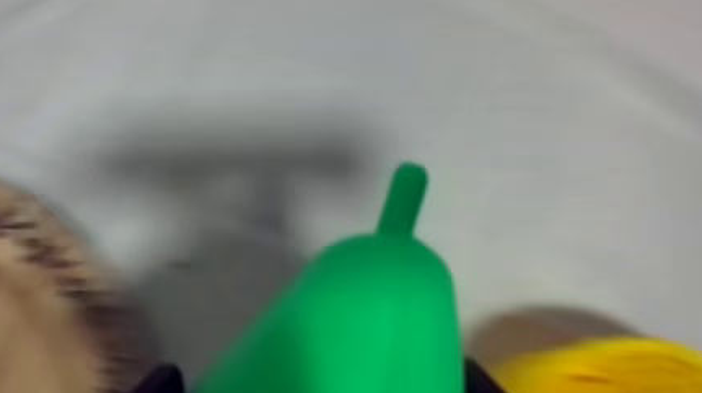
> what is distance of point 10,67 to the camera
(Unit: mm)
357 mm.
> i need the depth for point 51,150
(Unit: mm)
353 mm.
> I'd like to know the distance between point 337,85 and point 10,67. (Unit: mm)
212 mm.
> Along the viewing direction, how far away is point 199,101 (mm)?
375 mm.
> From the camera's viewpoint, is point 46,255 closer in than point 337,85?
Yes.
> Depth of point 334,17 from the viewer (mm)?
401 mm.
